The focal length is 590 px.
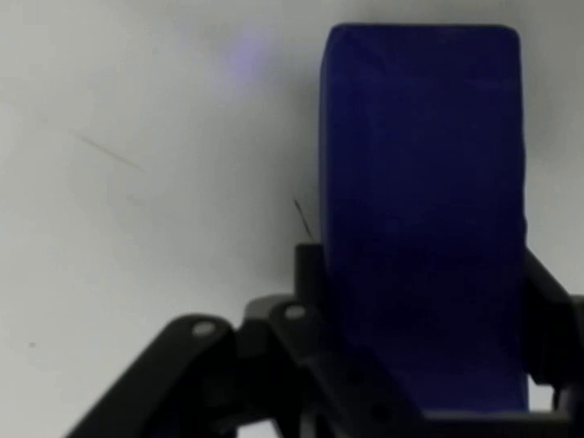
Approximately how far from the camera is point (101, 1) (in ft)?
0.553

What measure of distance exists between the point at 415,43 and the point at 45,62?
0.105 metres

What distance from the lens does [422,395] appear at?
14.5 centimetres

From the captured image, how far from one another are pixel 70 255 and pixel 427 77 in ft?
0.394

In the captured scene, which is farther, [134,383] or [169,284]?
[169,284]

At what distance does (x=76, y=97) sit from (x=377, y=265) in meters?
0.102

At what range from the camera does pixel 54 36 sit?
171mm

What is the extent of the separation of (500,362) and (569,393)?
0.034m

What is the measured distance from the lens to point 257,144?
0.180 metres

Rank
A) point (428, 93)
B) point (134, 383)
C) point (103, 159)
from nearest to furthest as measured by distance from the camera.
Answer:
point (134, 383) → point (428, 93) → point (103, 159)

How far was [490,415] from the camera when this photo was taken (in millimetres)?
96

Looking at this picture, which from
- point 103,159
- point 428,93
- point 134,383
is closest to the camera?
point 134,383

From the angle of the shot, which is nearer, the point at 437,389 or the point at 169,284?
the point at 437,389

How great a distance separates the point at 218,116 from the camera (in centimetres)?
17.8

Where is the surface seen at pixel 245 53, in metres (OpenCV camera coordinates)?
(-0.014, -0.049, 0.174)

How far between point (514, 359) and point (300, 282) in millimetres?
55

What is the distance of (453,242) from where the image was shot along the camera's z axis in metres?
0.142

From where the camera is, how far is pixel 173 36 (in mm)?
172

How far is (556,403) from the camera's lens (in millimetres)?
126

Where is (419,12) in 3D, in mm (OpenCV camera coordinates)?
(37, -60, 173)

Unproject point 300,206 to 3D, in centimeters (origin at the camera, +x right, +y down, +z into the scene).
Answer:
(0.3, -0.4, 18.4)

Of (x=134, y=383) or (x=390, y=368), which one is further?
(x=390, y=368)

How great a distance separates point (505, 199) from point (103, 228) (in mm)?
118
